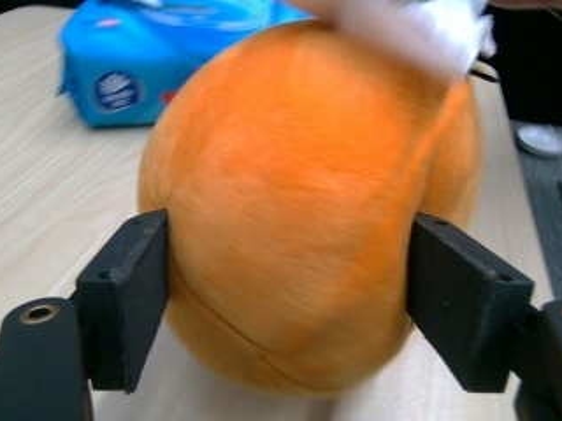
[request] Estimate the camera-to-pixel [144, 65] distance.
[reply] 9.6 inches.
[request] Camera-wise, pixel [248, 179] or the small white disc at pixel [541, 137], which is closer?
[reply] Pixel [248, 179].
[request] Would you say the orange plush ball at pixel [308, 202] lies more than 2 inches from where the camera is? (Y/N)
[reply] Y.
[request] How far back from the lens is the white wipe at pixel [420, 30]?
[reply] 4.1 inches.
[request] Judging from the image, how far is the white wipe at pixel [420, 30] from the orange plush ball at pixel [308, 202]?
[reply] 2.4 inches.
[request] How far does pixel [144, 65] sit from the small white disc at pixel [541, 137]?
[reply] 59.7 inches.
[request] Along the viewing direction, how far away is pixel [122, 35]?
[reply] 9.5 inches.
